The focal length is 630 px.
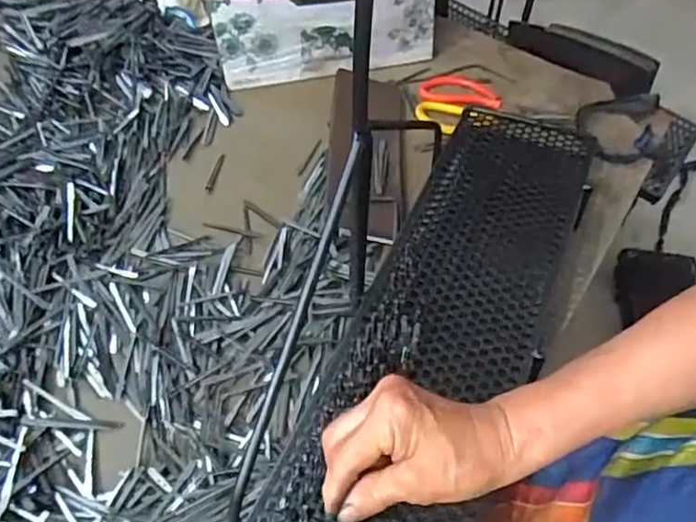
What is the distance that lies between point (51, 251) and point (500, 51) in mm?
614

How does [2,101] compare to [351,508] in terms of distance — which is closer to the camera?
[351,508]

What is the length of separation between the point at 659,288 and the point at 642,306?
0.180 feet

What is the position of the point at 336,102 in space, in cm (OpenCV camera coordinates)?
(-1.2, -19.1, 78.8)

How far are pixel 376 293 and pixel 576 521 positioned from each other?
229 mm

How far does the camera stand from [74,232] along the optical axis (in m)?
0.66

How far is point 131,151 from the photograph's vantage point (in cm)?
75.8

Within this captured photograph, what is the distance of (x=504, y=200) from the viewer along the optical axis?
2.045 feet

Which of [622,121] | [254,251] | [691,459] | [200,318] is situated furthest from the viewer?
[622,121]

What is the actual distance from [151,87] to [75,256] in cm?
30.3

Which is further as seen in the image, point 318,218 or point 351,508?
point 318,218

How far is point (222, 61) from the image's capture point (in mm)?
832

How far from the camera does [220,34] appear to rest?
2.651 ft

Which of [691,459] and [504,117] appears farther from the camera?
[504,117]

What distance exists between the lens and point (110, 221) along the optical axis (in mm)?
679

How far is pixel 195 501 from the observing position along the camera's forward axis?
0.46 metres

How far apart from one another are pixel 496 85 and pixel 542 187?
0.784 feet

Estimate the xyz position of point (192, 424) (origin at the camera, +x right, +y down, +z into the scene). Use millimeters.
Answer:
(-128, 136, 523)

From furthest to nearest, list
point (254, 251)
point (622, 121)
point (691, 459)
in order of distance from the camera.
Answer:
1. point (622, 121)
2. point (254, 251)
3. point (691, 459)

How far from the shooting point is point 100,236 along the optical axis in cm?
66.3

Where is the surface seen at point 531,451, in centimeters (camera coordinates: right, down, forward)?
(10.6, 10.9, 35.2)

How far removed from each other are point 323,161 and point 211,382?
0.975 ft

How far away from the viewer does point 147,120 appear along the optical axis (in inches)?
31.84
